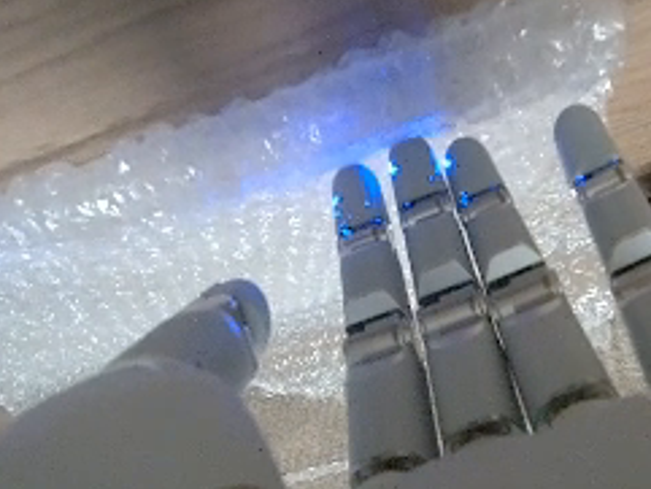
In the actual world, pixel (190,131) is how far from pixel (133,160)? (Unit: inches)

The vector from pixel (190,131) to pixel (133,160) has a length of 0.8in.

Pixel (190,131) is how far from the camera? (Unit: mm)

In this image, the depth of pixel (190,131) is roughly 174mm.

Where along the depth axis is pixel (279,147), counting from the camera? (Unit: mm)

Seen from the camera, pixel (279,147) lies at a depth of 173mm.

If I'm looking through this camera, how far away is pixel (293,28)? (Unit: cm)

The depth of pixel (293,28) is 14.6cm.

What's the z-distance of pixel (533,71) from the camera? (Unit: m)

Measured from the camera, pixel (533,71) is 0.152m away.

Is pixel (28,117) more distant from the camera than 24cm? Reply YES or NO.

NO

